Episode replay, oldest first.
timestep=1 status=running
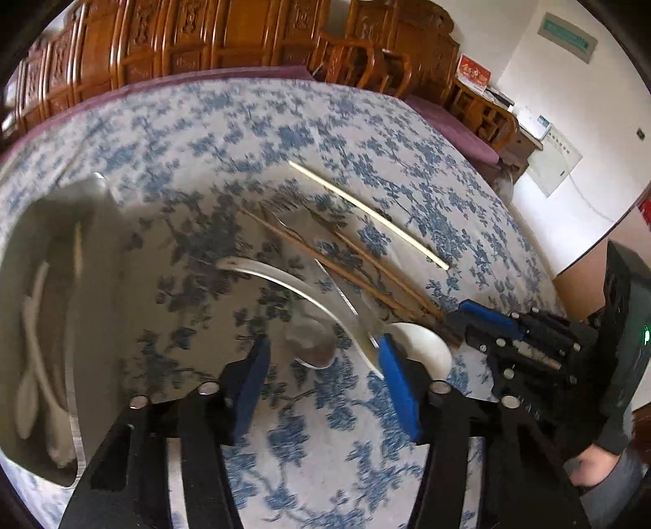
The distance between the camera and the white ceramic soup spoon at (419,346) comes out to 17cm.
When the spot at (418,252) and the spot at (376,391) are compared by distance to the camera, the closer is the spot at (376,391).
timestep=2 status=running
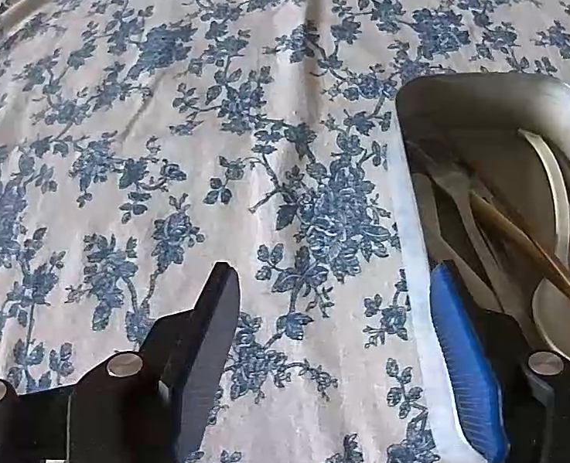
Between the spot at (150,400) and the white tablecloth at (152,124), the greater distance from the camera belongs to the white tablecloth at (152,124).
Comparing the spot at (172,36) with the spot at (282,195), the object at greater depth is the spot at (172,36).
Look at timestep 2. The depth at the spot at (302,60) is 34cm.
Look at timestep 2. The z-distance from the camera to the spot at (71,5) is 41cm.
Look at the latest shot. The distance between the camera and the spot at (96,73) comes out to 35cm.
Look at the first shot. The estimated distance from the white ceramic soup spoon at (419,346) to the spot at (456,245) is 14cm.
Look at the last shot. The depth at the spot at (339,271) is 26cm.
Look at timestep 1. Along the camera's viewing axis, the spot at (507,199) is 134cm out.
